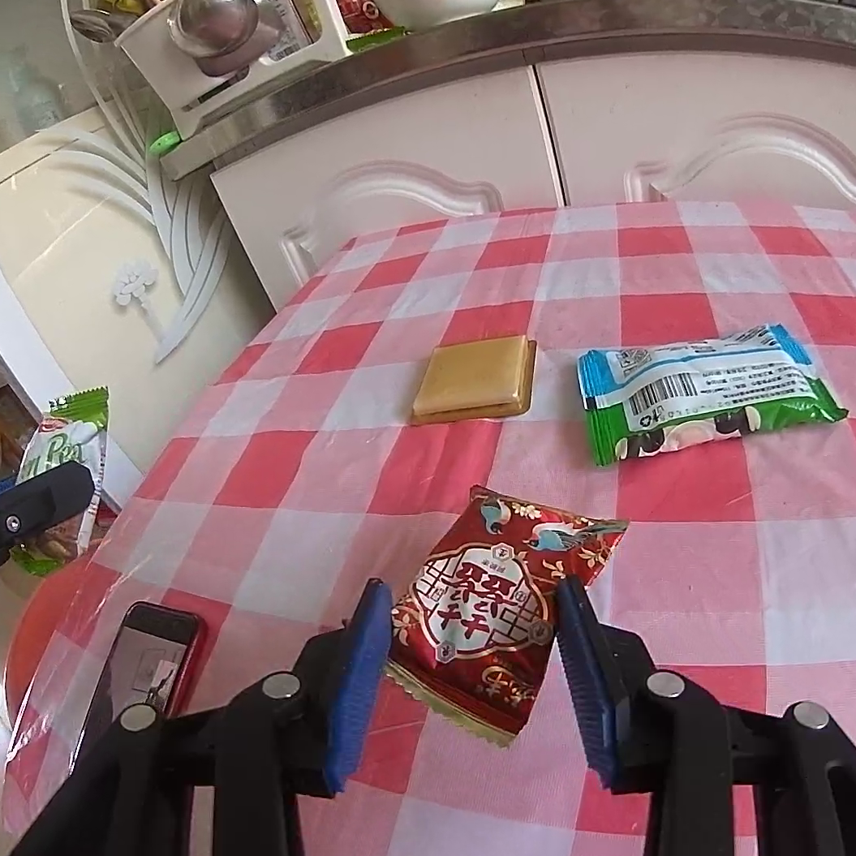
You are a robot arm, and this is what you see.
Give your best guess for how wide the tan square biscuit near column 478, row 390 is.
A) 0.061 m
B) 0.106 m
A
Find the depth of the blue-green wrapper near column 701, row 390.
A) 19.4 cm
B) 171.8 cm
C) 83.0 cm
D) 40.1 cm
A
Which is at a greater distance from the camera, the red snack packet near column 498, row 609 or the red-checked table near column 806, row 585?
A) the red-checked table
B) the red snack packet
A
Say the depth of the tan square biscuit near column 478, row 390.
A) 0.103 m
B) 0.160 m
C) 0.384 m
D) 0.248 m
D
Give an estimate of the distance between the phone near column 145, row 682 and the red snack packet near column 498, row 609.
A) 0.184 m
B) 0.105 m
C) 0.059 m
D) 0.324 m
A
